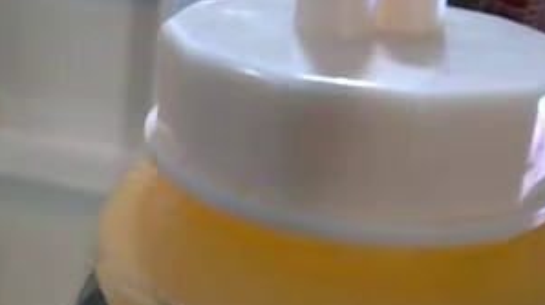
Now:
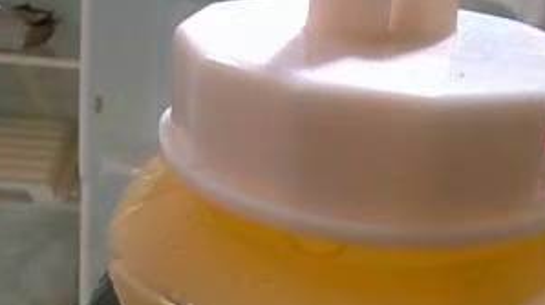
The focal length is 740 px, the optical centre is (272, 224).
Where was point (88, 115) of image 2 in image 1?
out of view
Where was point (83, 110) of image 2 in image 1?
out of view
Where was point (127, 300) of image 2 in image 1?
on the gripper
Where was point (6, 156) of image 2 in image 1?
out of view
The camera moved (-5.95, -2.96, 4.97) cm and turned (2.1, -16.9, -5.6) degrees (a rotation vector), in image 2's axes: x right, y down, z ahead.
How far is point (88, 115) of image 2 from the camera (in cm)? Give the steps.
Match in image 1: out of view, so can't triangulate
Depth ≈ 62.2 cm
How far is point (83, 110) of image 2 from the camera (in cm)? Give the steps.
Match in image 1: out of view, so can't triangulate
Depth ≈ 61.9 cm
